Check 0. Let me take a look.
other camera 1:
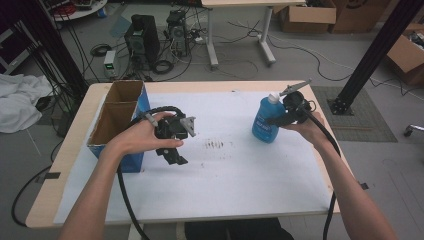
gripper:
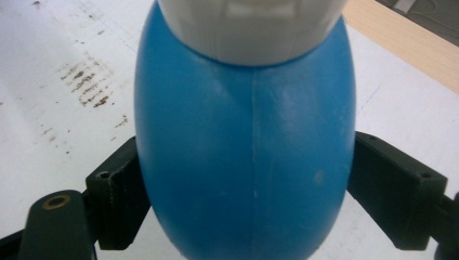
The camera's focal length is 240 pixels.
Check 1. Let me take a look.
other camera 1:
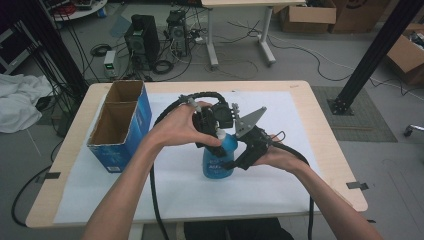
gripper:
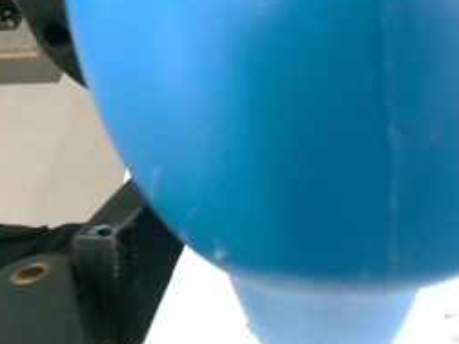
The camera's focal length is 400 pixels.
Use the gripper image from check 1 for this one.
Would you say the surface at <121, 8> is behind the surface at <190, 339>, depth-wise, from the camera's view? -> No.
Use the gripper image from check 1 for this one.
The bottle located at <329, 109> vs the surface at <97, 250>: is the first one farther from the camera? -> No.
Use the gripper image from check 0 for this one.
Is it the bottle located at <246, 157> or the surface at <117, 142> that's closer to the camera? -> Going with the bottle located at <246, 157>.
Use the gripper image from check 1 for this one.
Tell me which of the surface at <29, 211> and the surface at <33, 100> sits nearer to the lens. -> the surface at <29, 211>
